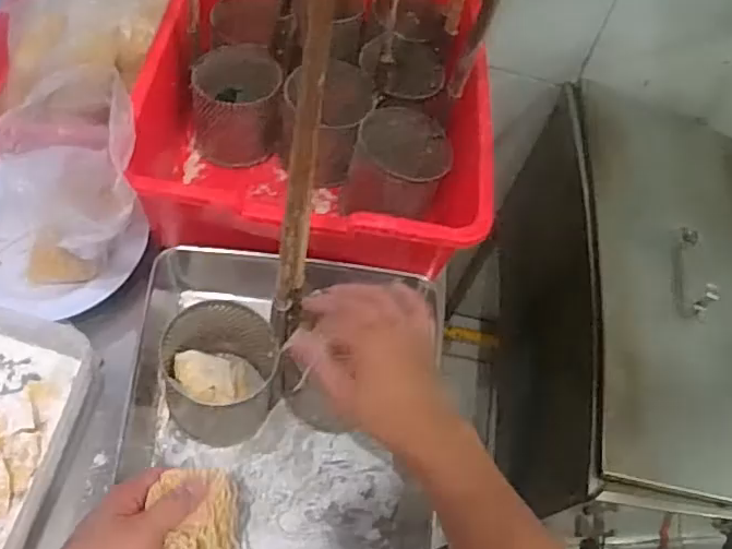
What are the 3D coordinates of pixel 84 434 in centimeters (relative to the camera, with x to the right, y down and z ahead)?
(-26.5, 15.0, 58.3)

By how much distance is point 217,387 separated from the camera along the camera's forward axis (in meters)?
0.613

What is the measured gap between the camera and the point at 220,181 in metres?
0.757

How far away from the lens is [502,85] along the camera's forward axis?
1076 mm

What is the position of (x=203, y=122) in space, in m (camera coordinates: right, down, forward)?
(-0.184, -0.183, 0.767)

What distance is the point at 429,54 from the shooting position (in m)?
0.802

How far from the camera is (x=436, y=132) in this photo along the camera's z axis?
0.714 meters

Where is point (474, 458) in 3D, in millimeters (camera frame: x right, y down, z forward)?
(77, 121, 445)

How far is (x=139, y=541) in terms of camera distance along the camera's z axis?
16.12 inches

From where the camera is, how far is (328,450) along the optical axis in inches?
24.41

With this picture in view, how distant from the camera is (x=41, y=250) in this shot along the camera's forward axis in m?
0.633

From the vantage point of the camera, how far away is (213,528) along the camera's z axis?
450mm
